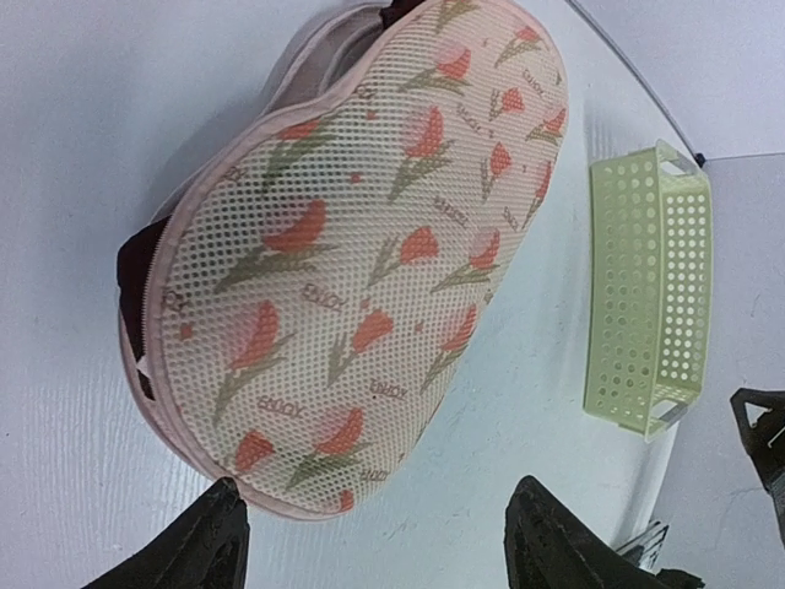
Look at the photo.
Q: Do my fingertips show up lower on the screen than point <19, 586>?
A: No.
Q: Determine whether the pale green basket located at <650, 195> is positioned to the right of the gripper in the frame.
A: Yes.
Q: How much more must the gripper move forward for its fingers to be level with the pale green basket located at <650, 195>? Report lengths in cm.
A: 27.0
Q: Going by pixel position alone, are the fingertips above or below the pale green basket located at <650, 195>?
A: Below.
